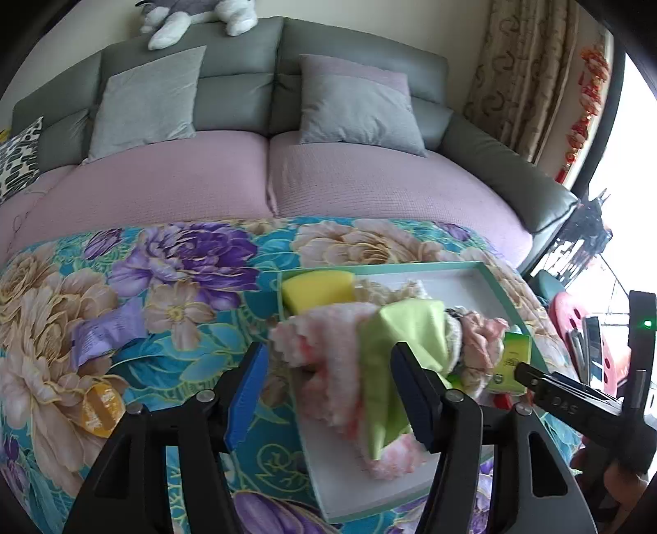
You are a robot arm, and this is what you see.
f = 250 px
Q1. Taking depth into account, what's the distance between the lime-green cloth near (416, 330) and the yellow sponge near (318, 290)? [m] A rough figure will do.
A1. 0.10 m.

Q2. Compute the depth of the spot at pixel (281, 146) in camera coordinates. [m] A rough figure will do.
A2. 0.64 m.

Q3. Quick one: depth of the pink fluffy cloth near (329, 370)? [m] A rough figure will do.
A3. 0.16 m.

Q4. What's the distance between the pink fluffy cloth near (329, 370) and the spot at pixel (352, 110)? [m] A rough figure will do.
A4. 0.71 m.

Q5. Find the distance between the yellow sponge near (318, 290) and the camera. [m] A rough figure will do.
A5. 0.24 m.

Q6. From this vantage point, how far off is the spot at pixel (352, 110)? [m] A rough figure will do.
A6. 0.60 m.

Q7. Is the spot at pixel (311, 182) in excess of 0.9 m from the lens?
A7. No.

